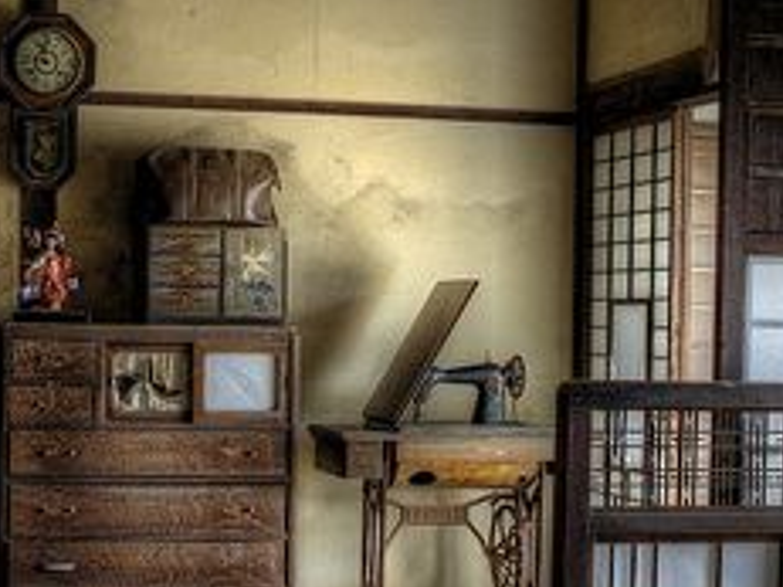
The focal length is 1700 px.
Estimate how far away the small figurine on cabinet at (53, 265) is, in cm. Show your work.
Edges: (54, 224), (54, 316)
Real size ~ 34.3 cm
Size in the image = 316 - 224 = 92 px
Distance from the camera = focal length * real size / size in the image = 1700 * 34.3 / 92 = 633.8 cm
